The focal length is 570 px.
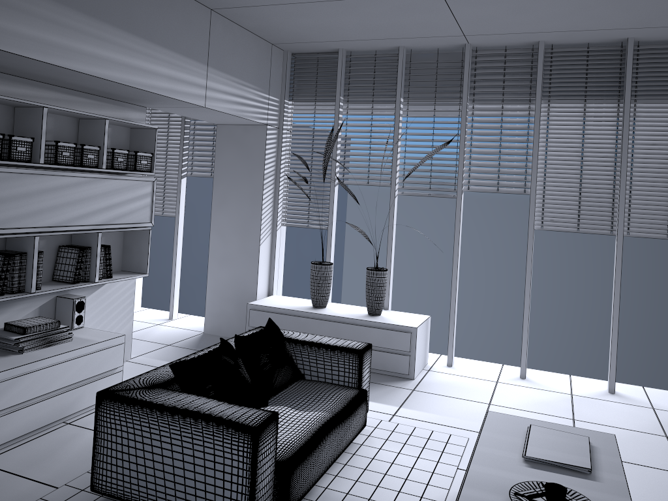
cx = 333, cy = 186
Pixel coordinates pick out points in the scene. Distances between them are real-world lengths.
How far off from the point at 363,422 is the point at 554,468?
1.33m

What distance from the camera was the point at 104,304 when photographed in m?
4.72

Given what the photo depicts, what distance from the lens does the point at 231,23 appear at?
17.0 feet

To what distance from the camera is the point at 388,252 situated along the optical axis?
5.67 metres

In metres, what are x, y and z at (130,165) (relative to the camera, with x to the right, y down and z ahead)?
(-1.62, -0.17, 4.58)

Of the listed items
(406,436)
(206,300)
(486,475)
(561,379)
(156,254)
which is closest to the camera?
(486,475)

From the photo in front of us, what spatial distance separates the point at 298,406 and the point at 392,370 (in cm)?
179

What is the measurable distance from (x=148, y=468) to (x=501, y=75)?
14.5 ft

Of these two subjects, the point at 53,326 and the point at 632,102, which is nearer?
the point at 53,326

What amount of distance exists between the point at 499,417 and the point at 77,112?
131 inches

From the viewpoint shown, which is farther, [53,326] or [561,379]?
[561,379]

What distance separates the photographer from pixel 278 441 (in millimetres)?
2861

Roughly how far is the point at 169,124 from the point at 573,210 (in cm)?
454

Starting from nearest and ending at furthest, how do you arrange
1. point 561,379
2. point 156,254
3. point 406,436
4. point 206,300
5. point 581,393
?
point 406,436 → point 581,393 → point 561,379 → point 206,300 → point 156,254

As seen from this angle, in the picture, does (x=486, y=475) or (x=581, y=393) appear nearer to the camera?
(x=486, y=475)

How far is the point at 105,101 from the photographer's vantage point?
461 centimetres

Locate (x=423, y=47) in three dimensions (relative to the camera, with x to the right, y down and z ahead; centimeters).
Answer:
(89, -138, 568)

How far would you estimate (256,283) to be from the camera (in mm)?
5884

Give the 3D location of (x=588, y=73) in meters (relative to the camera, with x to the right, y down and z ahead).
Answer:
(2.30, -1.02, 5.20)

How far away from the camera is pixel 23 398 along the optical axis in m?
3.36

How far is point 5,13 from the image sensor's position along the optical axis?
10.1ft

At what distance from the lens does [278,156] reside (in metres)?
6.14

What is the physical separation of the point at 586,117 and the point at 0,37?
456 centimetres
